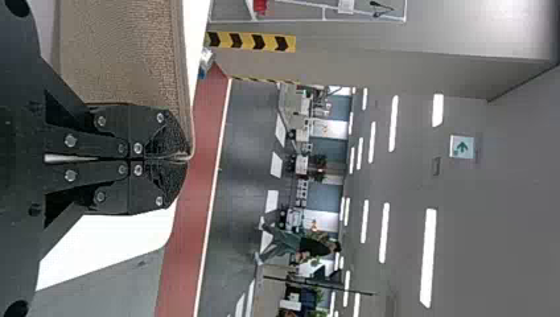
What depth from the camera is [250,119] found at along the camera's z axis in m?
4.480

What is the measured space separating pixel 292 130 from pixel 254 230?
4585mm

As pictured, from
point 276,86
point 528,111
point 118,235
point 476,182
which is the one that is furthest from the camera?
point 276,86

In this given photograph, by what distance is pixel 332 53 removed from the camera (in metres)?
2.297

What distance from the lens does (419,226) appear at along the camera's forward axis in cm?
427.1

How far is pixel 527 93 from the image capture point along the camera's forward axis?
229.4 cm

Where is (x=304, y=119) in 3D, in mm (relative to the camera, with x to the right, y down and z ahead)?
(633, -1190, 9047)

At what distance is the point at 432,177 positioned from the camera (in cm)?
399.0

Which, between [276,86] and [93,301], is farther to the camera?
[276,86]

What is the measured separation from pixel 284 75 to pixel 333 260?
12.074 m

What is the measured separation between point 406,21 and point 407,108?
373.7 centimetres

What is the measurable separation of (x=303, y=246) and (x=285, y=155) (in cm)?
290.7

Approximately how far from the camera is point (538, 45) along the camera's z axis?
6.696ft

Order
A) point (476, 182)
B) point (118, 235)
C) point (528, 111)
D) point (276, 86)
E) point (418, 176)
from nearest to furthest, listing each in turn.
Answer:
point (118, 235) < point (528, 111) < point (476, 182) < point (418, 176) < point (276, 86)

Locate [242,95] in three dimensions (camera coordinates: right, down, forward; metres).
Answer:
(-0.575, -0.845, 3.935)

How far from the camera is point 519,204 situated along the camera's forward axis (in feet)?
7.341

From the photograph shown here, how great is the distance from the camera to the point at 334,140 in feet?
44.394

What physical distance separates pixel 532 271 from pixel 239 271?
3.942 metres

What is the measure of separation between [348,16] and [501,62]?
3.926 ft

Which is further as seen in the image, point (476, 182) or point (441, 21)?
point (476, 182)

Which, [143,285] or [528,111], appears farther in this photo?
[528,111]

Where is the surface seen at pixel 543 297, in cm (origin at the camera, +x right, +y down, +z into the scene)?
(175.4, 95.2, 193.4)

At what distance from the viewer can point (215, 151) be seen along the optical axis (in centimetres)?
320.2
